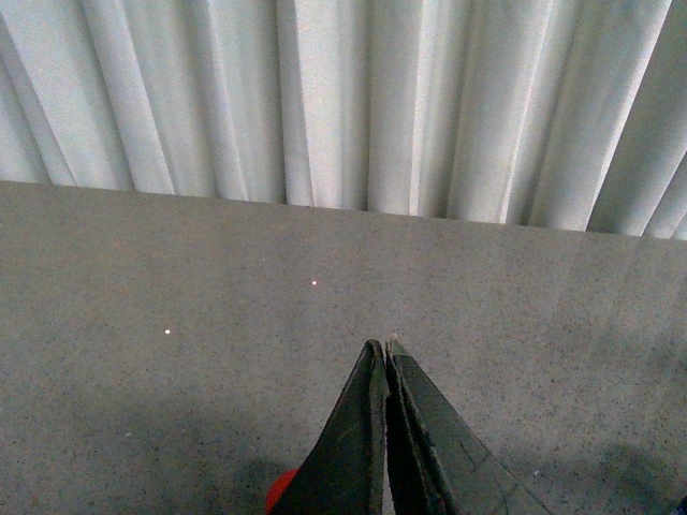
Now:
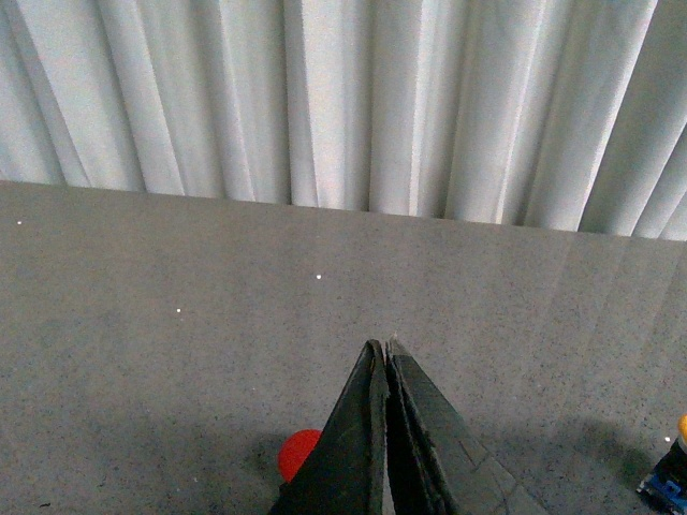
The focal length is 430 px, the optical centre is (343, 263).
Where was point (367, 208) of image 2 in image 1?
[365, 208]
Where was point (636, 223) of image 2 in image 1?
[647, 223]
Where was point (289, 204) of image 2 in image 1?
[284, 203]
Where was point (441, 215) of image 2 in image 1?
[443, 214]
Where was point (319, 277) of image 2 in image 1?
[314, 283]
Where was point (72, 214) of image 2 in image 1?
[57, 215]
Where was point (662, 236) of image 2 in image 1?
[675, 236]
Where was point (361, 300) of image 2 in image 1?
[359, 309]
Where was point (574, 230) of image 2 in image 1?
[582, 230]
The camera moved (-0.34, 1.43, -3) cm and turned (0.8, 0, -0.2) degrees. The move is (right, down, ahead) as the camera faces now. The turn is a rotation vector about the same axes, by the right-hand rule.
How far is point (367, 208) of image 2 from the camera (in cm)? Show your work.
Match in image 1: (365, 208)
Lens distortion: small
Corrected for the turn = (365, 208) rotated by (-0.8, 0, 0.2) degrees = (365, 214)
Parallax in y = 214 − 208 = 6 px, too small to triangulate
Depth by eye ≈ 73.8 cm
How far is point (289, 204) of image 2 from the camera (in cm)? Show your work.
Match in image 1: (284, 203)
Lens distortion: small
Corrected for the turn = (284, 203) rotated by (-0.8, 0, 0.2) degrees = (284, 209)
Parallax in x = 284 − 289 = -5 px, too small to triangulate
Depth by eye ≈ 75.0 cm
